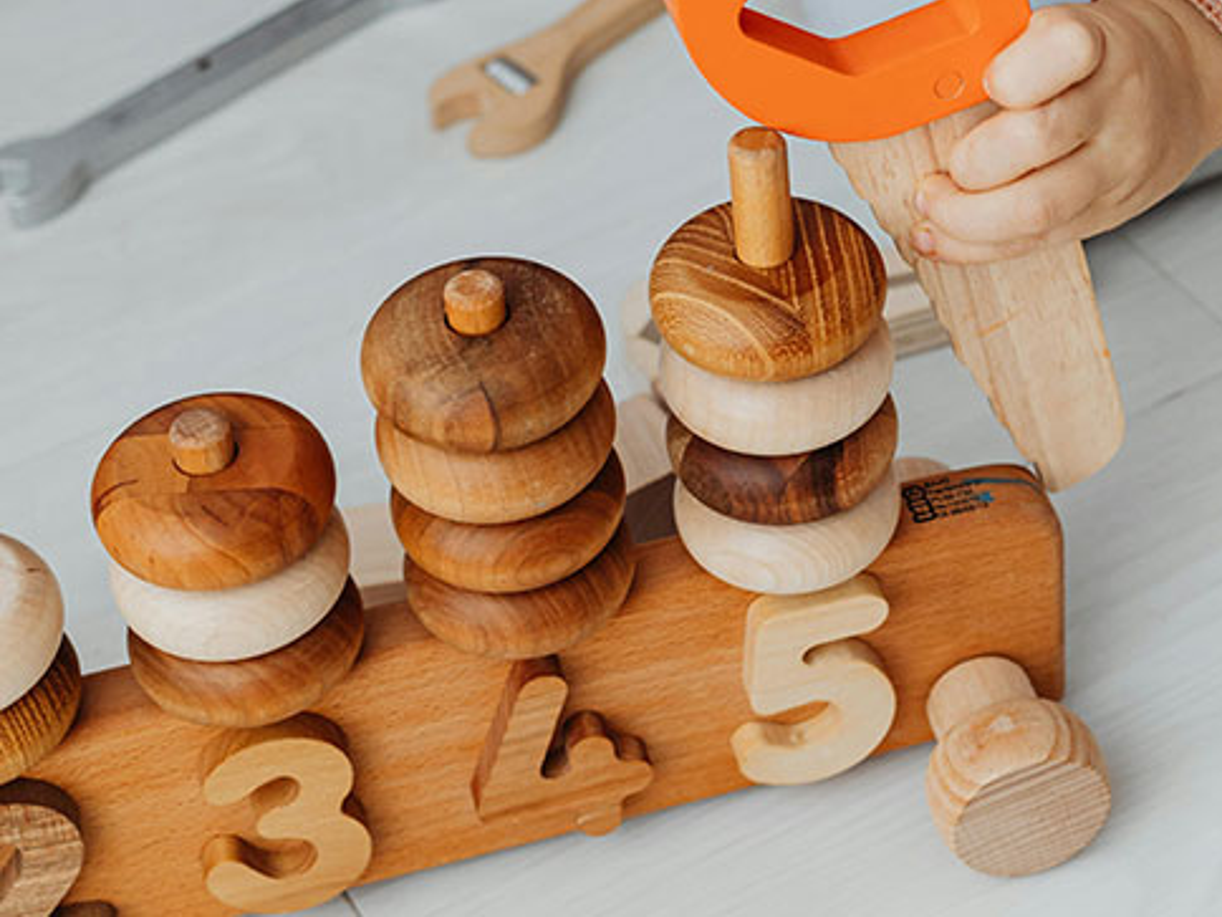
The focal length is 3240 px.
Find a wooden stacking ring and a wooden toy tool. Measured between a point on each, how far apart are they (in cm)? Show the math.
Wooden stacking ring: at (486, 362), depth: about 64.1 cm
Wooden toy tool: at (905, 99), depth: about 66.4 cm
Offset across the image: about 9.8 cm
Depth offset = 66.4 - 64.1 = 2.3 cm
Straight-line distance = sqrt(offset across the image^2 + depth offset^2) = sqrt(9.8^2 + 2.3^2) = 10.1 cm
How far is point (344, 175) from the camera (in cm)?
94.3
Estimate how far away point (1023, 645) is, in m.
0.728
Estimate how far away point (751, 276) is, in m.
0.658
